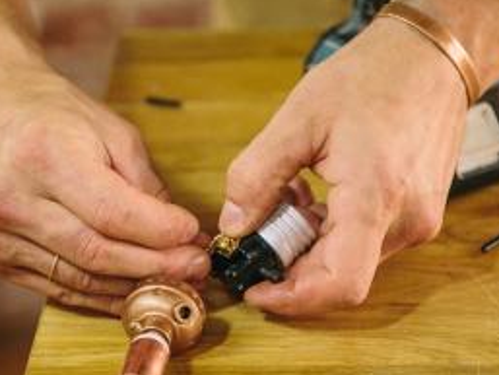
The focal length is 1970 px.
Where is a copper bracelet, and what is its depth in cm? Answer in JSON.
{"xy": [439, 41], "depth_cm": 100.4}
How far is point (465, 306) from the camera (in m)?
1.000
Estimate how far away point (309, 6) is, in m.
1.427
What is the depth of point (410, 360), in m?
0.967
